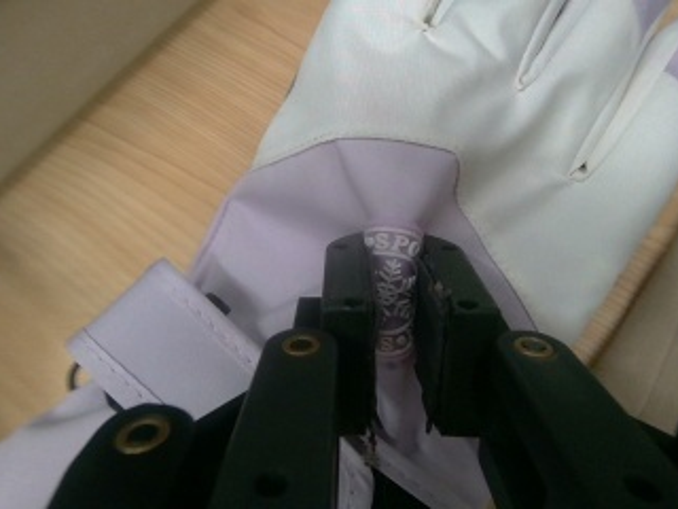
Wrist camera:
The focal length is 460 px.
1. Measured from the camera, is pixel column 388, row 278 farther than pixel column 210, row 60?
No.
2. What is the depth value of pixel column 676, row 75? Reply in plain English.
114 mm.
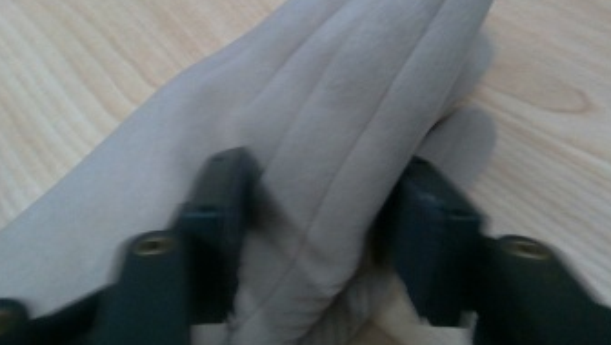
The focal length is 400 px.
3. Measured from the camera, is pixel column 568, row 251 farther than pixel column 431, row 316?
Yes.
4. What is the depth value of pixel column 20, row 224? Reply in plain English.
103 mm.
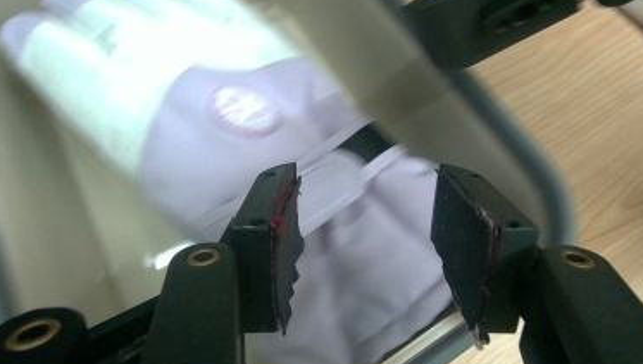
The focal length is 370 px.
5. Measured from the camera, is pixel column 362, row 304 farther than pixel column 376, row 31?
No.
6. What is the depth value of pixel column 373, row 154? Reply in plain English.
162 mm.
